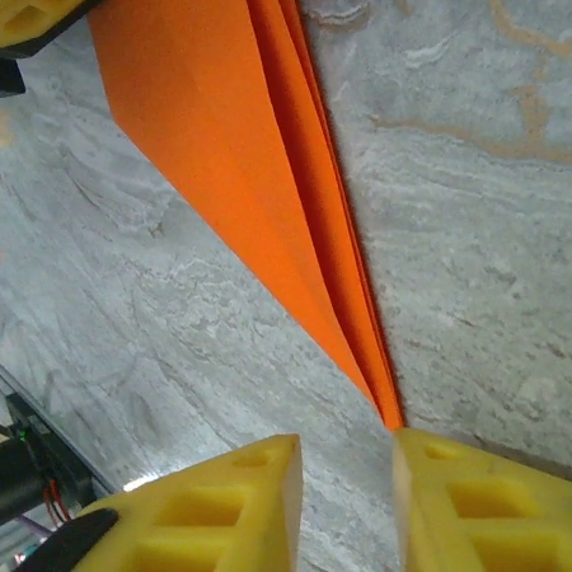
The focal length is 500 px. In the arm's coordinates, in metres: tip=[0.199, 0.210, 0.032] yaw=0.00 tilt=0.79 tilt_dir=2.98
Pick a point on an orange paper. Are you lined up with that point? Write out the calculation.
Orange paper: at (211, 85)
Where the gripper would land if it went straight down: (411, 411)
Error right in the image ≈ -0.058 m
Error up in the image ≈ 0.067 m
Image right, in the arm's axes = (cos(yaw), sin(yaw)) = (cos(0.00), sin(0.00)) = (1.000, 0.000)
Image up, in the arm's axes = (-sin(yaw), cos(yaw)) = (0.000, 1.000)
Move = error right · image right + error up · image up = -0.058 · (1.000, 0.000) + 0.067 · (0.000, 1.000) = (-0.058, 0.067) m
Target = tip + move = (0.199, 0.210) + (-0.058, 0.067) = (0.141, 0.277) m
Length of the move = √((-0.058)² + 0.067²) = 0.089 m
Lined up (within 0.02 m)? 0.089 ≥ 0.02, so no
